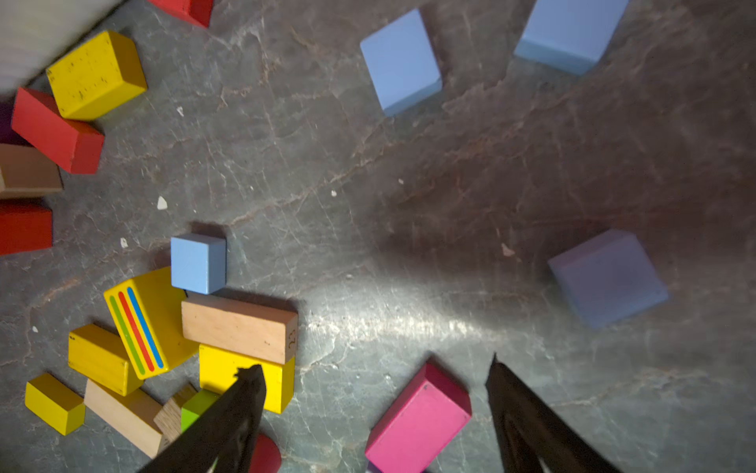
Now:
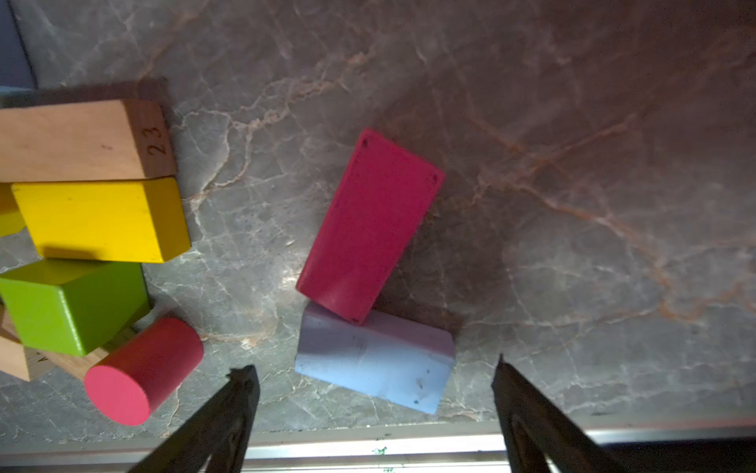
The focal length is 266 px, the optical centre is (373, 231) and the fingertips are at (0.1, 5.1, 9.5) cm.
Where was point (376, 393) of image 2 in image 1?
out of view
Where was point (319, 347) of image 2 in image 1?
out of view
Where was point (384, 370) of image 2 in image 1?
out of view
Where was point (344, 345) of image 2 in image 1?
out of view
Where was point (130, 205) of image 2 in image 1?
[271, 377]
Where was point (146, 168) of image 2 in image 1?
[286, 358]
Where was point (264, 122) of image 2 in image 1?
[360, 339]
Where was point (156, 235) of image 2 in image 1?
[281, 397]
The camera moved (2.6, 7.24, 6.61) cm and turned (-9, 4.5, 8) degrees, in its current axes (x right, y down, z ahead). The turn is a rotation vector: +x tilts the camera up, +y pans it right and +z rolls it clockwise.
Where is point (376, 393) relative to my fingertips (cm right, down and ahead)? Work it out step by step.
In image 1: out of view, so can't triangulate
Depth by eye ≈ 11.0 cm
Right of the camera ≈ 0.1 cm
Down from the camera ≈ 6.3 cm
Offset = (right, down, depth) - fingertips = (0.1, 6.3, 11.0) - (0.1, 5.1, 9.5) = (0.0, 1.2, 1.5) cm
Would the fingertips close on that exact spot? maybe
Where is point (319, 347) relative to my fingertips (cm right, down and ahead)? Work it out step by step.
In image 1: out of view, so can't triangulate
Depth by eye ≈ 10.5 cm
Right of the camera ≈ -2.1 cm
Down from the camera ≈ 4.3 cm
Offset = (right, down, depth) - fingertips = (-2.1, 4.3, 10.5) - (0.1, 5.1, 9.5) = (-2.2, -0.8, 1.0) cm
Would the fingertips close on that exact spot? maybe
